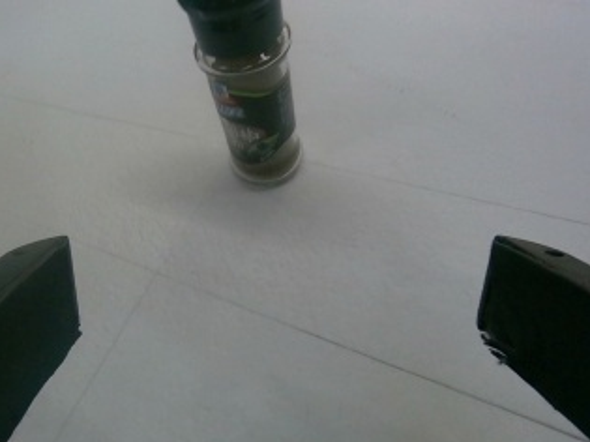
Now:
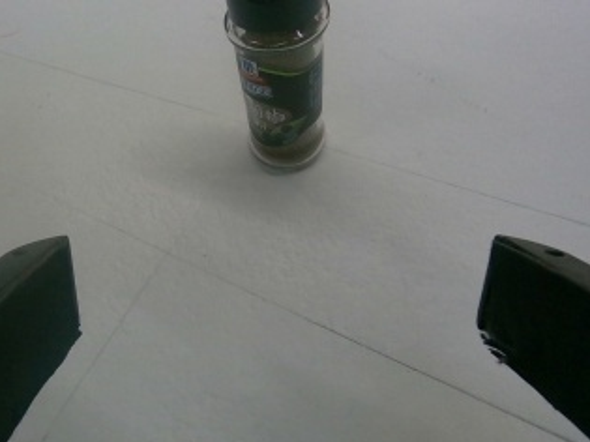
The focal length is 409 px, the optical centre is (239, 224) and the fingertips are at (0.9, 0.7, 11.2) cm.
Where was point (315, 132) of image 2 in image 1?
[291, 147]
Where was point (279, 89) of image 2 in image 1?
[249, 109]
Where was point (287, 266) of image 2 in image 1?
[272, 277]
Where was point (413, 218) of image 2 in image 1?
[390, 222]
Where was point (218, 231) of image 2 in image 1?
[204, 248]
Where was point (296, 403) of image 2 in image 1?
[287, 410]
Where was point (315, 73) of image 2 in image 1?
[283, 92]
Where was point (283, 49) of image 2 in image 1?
[251, 72]
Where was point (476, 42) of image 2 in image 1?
[442, 53]
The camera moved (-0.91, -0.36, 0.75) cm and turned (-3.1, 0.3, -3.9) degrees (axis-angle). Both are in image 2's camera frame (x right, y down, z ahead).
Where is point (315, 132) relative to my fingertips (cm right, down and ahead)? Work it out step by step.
Match in image 1: (291, 147)
Lens distortion: small
With the camera's turn undone = (291, 147) rotated by (3.1, -0.3, 3.9) degrees = (295, 128)
Parallax in x = 295 - 315 = -20 px
Pixels from centre = 295 - 239 = 56 px
Depth = (focal length · move right - pixels from centre · move ahead) / parallax = (409 · (-0.91) - 56 · 0.75) / (-20) = (-372.19 - 42) / (-20) = -414.19 / (-20) = 20.7 cm
Right of the camera = (x - centre x) · depth / focal length = (315 - 239) · 20.7 / 409 = 3.8 cm
Down from the camera = (y - centre y) · depth / focal length = (132 - 224) · 20.7 / 409 = -4.7 cm
From the fingertips = (right, down, depth) - fingertips = (3.8, -4.7, 20.7) - (0.9, 0.7, 11.2) = (2.9, -5.4, 9.5) cm
Between the fingers? no
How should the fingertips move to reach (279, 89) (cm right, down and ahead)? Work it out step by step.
Match in image 1: (249, 109)
Lens distortion: small
With the camera's turn undone = (249, 109) rotated by (3.1, -0.3, 3.9) degrees = (256, 86)
Parallax in x = 256 - 279 = -23 px
Pixels from centre = 256 - 239 = 17 px
Depth = (focal length · move right - pixels from centre · move ahead) / parallax = (409 · (-0.91) - 17 · 0.75) / (-23) = (-372.19 - 12.75) / (-23) = -384.94 / (-23) = 16.7 cm
Right of the camera = (x - centre x) · depth / focal length = (279 - 239) · 16.7 / 409 = 1.6 cm
Down from the camera = (y - centre y) · depth / focal length = (89 - 224) · 16.7 / 409 = -5.5 cm
From the fingertips = (right, down, depth) - fingertips = (1.6, -5.5, 16.7) - (0.9, 0.7, 11.2) = (0.7, -6.2, 5.5) cm
Between the fingers? no
